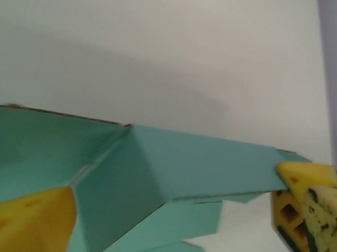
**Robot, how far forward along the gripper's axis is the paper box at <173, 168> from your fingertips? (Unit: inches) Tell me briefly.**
Roughly 1.0 inches ahead of the tips.

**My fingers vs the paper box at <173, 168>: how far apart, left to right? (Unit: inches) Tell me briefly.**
Around 0.3 inches left.

